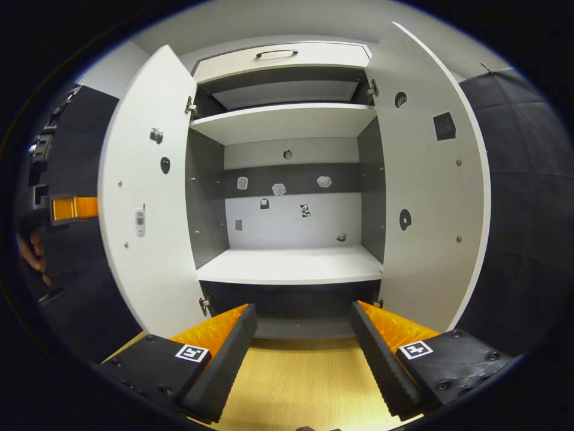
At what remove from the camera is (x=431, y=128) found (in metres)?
0.177

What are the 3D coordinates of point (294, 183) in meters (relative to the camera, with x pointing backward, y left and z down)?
(-0.651, -0.026, -0.125)

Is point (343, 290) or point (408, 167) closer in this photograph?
point (408, 167)

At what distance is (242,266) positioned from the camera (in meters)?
0.500

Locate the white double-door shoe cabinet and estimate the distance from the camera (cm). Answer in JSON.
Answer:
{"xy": [288, 266], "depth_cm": 49.0}

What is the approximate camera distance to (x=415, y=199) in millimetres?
251

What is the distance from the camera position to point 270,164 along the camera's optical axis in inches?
25.63

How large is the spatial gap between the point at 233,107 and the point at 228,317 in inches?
31.30

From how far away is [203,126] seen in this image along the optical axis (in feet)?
1.504

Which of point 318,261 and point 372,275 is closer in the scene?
point 372,275

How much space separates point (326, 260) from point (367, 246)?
0.163m

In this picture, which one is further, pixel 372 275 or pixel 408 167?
pixel 372 275

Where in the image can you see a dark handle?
[275,53]

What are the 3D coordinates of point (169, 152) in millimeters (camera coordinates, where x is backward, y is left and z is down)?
(-355, 270, -162)

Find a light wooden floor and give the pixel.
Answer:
(300, 383)

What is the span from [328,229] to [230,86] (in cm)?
65.7

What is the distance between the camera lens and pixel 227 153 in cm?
65.9

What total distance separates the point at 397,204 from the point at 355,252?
0.970 feet

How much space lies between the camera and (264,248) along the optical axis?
0.686 metres

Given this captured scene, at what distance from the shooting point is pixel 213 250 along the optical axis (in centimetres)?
57.3
